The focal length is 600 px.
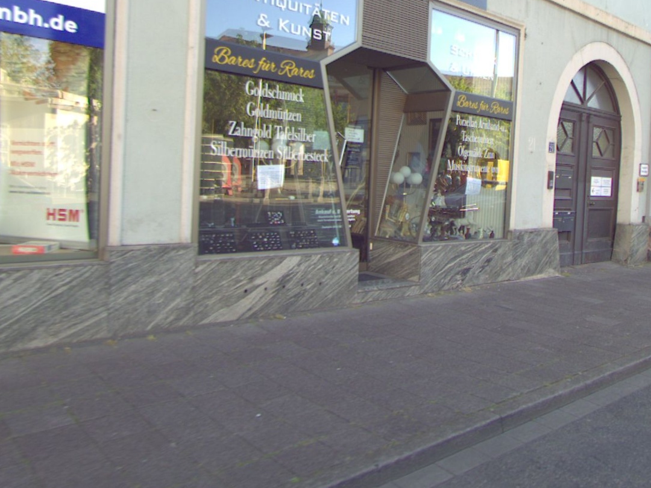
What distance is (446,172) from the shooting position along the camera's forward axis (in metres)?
9.24

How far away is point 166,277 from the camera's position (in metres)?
4.86

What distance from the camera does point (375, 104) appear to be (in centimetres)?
725

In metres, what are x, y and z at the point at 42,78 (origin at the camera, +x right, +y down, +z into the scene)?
(-2.19, -1.24, 4.64)

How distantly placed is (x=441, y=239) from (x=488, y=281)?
1.01 metres

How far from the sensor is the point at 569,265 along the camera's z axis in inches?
362

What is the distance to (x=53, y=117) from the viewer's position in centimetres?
464

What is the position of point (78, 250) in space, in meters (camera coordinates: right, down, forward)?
(-1.83, 0.04, 4.54)

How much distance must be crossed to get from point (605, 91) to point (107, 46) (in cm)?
872

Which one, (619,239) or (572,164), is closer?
(572,164)

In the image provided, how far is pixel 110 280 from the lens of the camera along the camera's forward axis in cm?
458

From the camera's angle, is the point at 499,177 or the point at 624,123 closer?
the point at 499,177

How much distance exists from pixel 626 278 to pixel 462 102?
149 inches

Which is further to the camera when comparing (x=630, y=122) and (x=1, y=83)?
(x=630, y=122)

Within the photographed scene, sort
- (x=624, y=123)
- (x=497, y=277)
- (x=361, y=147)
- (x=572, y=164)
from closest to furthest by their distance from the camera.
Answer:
(x=361, y=147), (x=497, y=277), (x=572, y=164), (x=624, y=123)

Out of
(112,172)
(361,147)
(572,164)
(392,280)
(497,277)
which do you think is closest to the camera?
(112,172)

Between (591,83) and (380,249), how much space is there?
509cm

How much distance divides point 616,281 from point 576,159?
6.98 ft

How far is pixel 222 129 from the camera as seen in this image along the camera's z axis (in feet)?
38.1

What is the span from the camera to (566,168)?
362 inches

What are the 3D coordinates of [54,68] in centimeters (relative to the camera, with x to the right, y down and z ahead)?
(-207, -129, 457)

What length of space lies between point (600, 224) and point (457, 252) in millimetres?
4356

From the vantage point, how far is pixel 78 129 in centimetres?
463
